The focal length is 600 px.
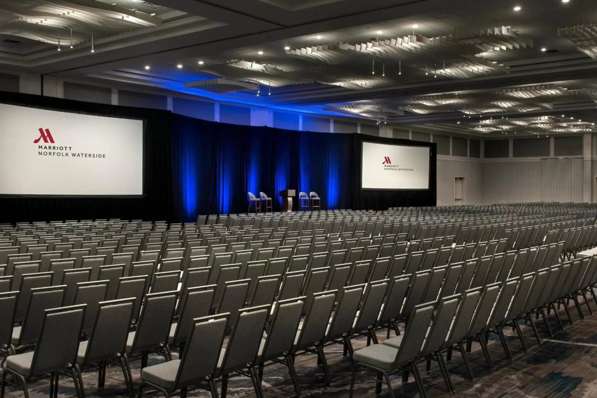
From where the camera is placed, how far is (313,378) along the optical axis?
5055 millimetres

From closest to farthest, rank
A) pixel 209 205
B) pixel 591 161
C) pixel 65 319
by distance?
pixel 65 319 < pixel 209 205 < pixel 591 161

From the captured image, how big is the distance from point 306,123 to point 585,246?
16119mm

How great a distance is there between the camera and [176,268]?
7049 mm

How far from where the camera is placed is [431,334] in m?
4.42

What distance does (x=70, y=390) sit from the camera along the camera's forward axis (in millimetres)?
4657

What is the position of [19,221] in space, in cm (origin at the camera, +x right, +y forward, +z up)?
(-708, 1551, -58)

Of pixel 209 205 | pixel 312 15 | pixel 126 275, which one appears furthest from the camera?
pixel 209 205

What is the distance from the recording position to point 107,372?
16.9ft

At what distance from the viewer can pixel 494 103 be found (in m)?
22.6

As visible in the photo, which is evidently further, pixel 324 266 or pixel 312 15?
pixel 312 15

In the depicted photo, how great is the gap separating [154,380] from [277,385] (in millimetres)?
1314

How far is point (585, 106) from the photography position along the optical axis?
23.4 meters

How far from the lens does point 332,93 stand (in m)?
21.0

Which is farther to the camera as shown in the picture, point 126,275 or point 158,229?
point 158,229

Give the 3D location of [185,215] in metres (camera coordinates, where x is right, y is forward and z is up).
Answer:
(-3.82, 20.56, -0.56)

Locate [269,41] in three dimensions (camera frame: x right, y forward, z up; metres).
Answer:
(-0.62, 12.98, 3.35)

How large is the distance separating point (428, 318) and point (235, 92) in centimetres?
1757

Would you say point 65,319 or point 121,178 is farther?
point 121,178

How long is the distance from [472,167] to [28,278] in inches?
1431

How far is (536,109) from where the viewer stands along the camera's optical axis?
2444 cm

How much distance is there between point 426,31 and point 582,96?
1011 cm

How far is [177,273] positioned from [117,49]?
9.37 meters
